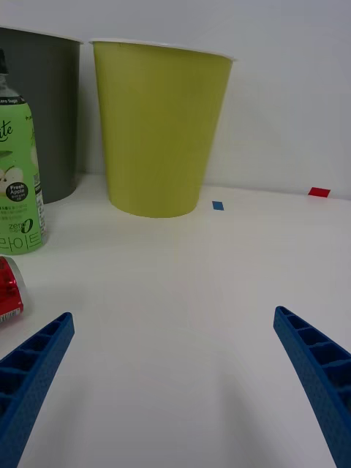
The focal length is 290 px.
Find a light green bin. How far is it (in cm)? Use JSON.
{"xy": [161, 128], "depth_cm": 37.5}
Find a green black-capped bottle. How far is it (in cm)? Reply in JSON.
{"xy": [20, 183], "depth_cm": 29.5}
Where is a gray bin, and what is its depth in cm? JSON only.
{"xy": [44, 110], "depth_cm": 38.0}
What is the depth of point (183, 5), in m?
0.450
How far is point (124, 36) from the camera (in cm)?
46.9
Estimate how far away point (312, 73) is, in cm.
50.6
